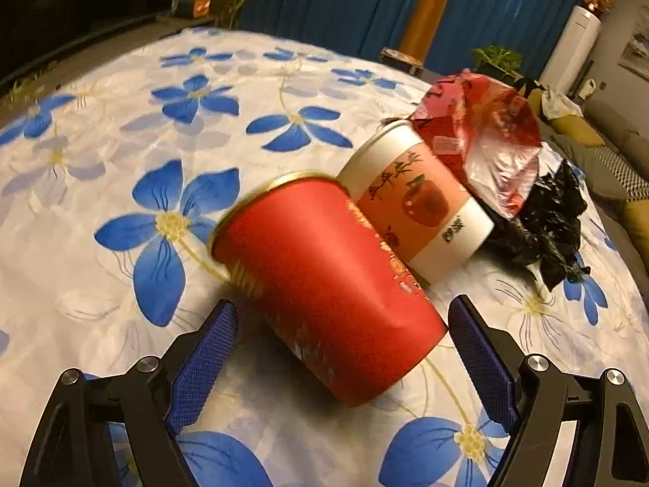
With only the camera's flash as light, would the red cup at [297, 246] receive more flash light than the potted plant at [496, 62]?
Yes
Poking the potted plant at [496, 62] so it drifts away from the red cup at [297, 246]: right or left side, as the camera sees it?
Left
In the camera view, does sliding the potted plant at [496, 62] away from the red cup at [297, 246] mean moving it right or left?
Right
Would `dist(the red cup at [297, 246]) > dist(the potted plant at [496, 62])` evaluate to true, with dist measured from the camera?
No
